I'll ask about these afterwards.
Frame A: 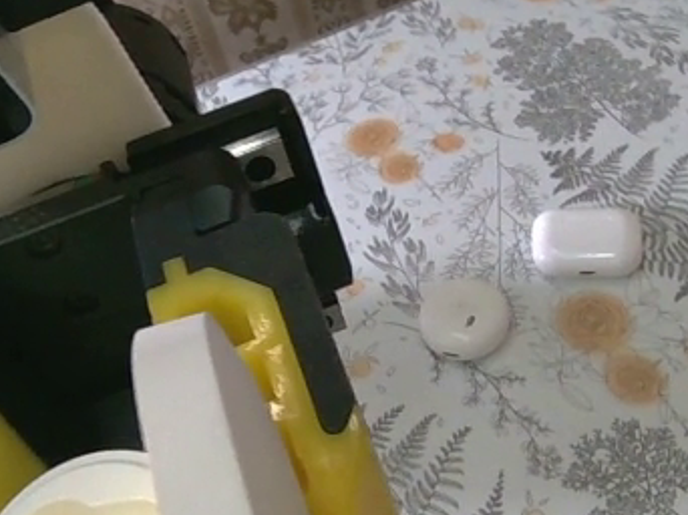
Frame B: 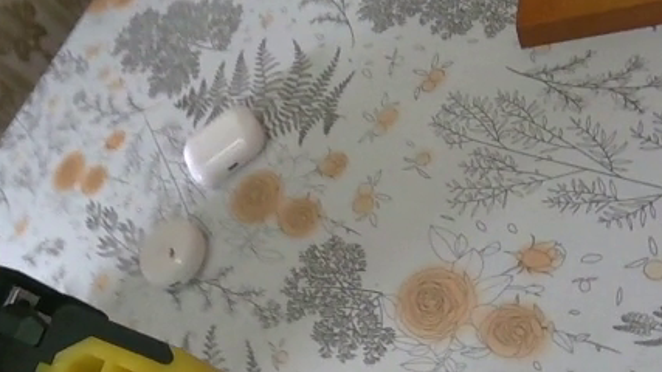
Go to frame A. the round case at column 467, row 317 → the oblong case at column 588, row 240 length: 3.2 inches.
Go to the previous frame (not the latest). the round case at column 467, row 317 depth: 16.7 inches.
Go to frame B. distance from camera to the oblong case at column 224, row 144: 16.4 inches.
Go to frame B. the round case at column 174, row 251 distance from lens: 15.9 inches.
